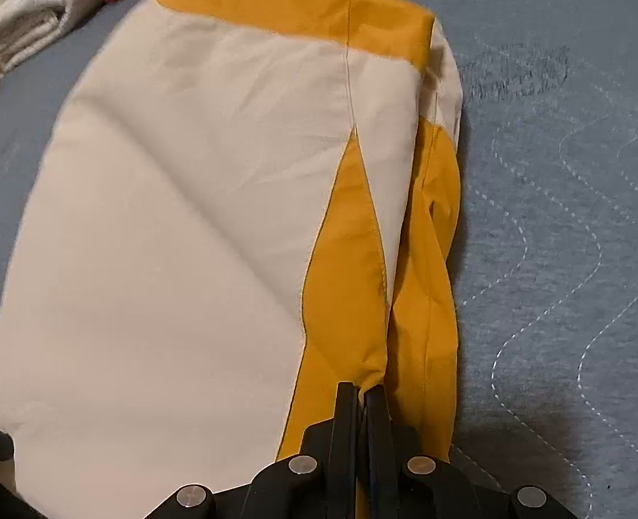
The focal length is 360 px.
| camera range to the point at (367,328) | 12.3 cm |
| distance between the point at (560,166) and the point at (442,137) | 10.1 cm |
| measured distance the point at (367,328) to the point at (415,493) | 6.5 cm |
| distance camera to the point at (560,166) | 19.7 cm |
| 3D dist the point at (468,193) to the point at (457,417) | 13.0 cm |
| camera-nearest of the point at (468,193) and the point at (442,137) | the point at (442,137) |
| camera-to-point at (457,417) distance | 15.8 cm |
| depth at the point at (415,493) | 6.4 cm |
